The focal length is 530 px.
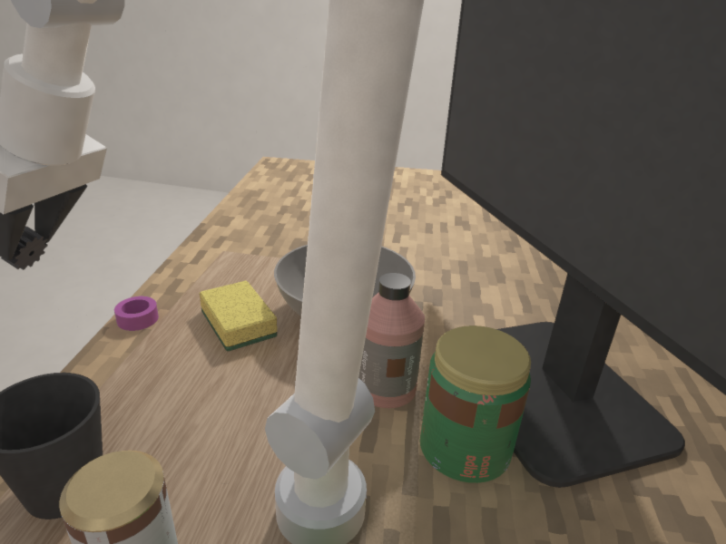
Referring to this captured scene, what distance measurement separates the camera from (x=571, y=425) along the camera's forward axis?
1.699ft

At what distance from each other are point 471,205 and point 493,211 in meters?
0.411

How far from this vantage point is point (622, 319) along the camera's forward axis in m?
0.705

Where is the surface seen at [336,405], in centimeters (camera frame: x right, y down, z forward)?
(-1.8, 8.8, 34.8)

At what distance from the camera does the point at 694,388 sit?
0.589 metres

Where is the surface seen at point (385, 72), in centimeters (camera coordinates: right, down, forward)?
(1.0, -8.9, 23.5)

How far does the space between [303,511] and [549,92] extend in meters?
0.432

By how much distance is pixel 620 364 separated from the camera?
0.620m

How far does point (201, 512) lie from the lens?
1.407 ft

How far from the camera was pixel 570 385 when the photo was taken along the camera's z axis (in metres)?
0.548

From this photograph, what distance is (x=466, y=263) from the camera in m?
0.825

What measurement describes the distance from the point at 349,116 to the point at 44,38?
0.297 metres

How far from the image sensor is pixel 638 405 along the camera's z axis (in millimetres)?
547

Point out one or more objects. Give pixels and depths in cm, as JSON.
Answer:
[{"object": "jar", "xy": [475, 403], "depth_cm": 41.6}, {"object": "gear", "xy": [28, 249], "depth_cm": 52.0}, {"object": "monitor", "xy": [602, 201], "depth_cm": 46.2}, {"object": "bottle", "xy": [392, 344], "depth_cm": 50.2}]

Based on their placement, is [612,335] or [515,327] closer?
[612,335]

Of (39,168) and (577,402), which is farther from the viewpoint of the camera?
(577,402)

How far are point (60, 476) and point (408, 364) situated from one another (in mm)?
304

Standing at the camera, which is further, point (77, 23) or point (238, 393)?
point (238, 393)
